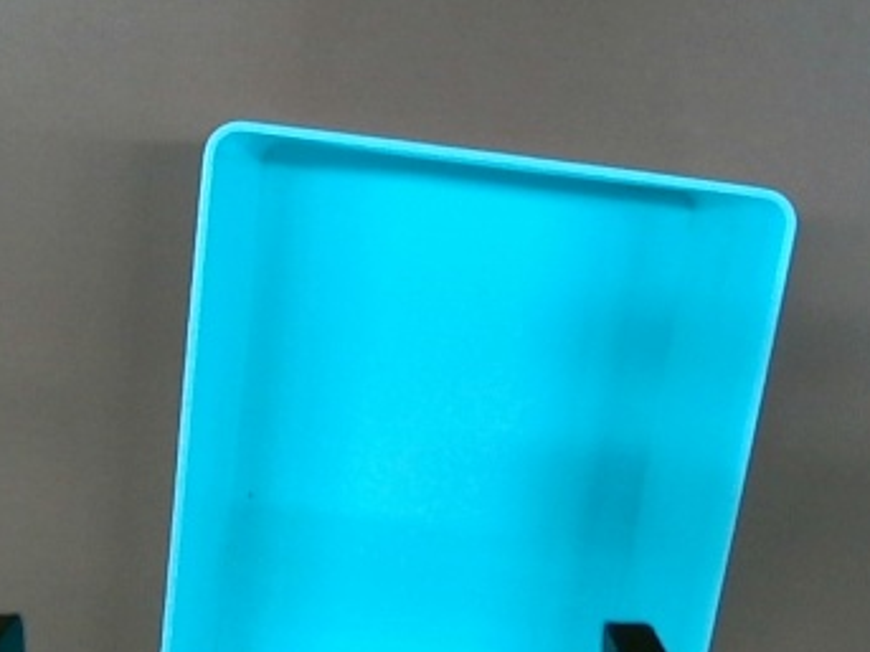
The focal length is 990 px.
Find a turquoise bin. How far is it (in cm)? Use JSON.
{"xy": [473, 384], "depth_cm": 49.8}
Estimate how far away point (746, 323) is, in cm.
39.9
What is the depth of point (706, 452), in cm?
42.9
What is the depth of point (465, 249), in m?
0.488
